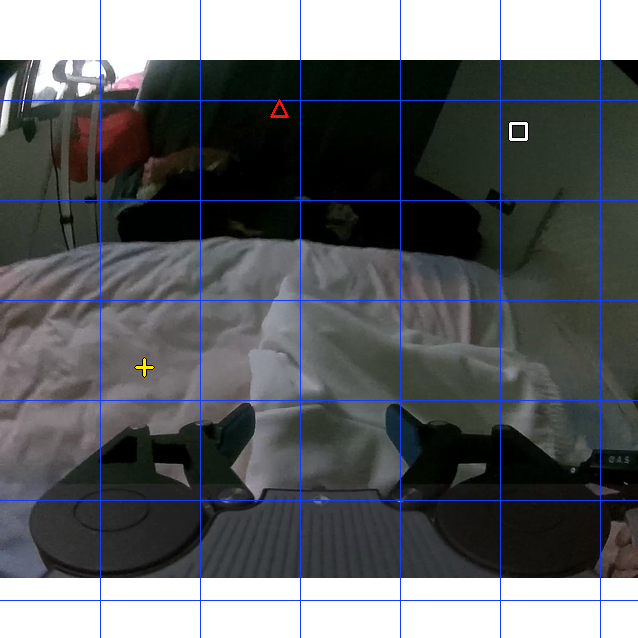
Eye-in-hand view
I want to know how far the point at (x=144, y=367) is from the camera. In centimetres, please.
25.4 centimeters
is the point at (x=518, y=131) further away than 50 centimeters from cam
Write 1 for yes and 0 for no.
1
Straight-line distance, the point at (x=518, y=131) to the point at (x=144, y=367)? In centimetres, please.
163.8 centimeters
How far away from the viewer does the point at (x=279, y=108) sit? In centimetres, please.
103.8 centimeters
